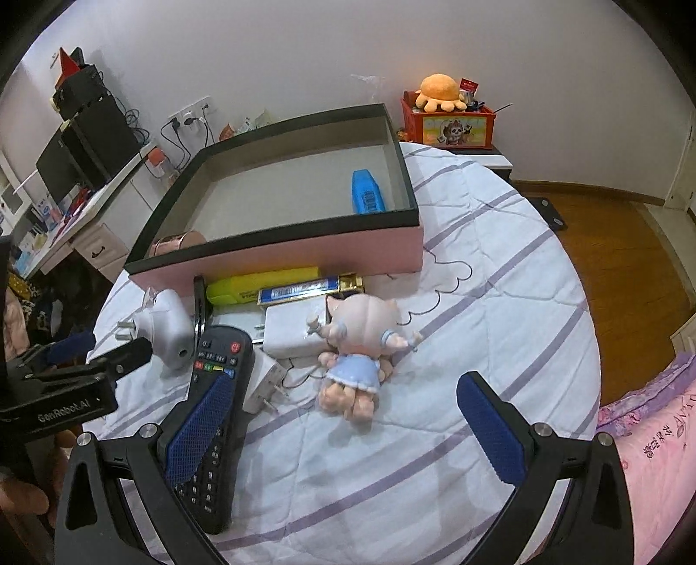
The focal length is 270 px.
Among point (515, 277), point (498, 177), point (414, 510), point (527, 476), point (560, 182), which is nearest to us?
point (527, 476)

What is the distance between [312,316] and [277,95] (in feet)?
3.64

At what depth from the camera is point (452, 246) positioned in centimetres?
20.4

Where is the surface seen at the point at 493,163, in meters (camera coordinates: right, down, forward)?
(0.534, -0.480, 0.763)

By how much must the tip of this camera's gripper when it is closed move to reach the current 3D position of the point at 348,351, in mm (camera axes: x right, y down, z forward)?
(2, -5, 26)

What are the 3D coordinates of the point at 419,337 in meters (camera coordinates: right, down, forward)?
(0.049, 0.025, 0.166)

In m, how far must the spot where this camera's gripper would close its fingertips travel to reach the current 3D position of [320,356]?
0.04

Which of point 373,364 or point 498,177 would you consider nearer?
point 373,364

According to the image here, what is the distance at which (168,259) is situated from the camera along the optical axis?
0.20m

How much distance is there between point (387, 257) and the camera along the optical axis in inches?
7.49

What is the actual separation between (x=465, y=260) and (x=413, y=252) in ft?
0.15

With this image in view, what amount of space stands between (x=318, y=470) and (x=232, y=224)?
0.26m

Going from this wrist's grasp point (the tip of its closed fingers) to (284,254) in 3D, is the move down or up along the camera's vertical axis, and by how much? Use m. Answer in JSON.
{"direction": "up", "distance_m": 0.068}

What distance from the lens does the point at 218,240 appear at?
182mm

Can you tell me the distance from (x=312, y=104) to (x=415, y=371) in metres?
1.11

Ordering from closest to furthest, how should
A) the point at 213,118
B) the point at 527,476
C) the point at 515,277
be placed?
1. the point at 527,476
2. the point at 515,277
3. the point at 213,118

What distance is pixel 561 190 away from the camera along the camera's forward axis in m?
1.14

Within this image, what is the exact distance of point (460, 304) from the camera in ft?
0.58

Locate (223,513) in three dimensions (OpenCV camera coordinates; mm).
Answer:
(-77, 139, 118)

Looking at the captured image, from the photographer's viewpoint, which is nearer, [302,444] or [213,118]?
[302,444]

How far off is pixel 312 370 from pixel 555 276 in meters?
0.20

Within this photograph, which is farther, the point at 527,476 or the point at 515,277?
the point at 515,277

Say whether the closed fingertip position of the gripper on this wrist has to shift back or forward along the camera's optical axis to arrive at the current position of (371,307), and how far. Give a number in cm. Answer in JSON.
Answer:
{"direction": "forward", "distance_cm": 2.5}

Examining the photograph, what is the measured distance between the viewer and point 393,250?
185mm

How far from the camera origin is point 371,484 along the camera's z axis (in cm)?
12.5

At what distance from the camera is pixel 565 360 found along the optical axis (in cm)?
13.3

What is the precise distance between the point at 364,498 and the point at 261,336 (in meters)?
0.14
